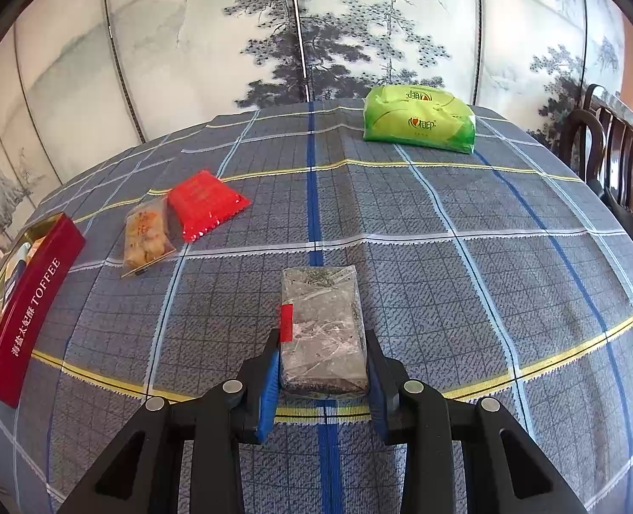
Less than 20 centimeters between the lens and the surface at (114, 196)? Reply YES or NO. NO.
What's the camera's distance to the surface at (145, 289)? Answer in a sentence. The z-distance from the camera to the surface at (145, 289) is 16.9 centimeters.
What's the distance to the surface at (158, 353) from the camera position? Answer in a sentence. From where the picture was taken, the surface at (158, 353) is about 13.3 centimeters away.
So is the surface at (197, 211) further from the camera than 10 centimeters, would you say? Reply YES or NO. YES.
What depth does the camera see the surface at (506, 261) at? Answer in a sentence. The distance between the lens and the surface at (506, 261) is 15.2 centimeters.
